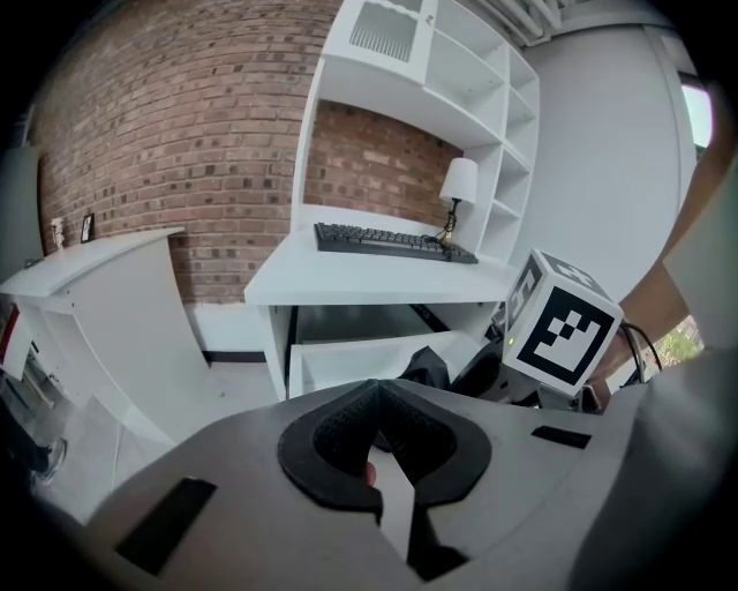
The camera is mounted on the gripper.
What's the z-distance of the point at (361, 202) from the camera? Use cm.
72.5 centimeters.
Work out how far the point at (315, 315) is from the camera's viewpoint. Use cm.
52.0 centimeters.
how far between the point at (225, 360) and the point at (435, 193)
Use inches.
59.2 inches.
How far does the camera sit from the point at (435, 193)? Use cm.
80.5 centimeters.
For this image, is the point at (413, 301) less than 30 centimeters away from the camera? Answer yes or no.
Yes.
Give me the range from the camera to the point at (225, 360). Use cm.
80.9 centimeters.
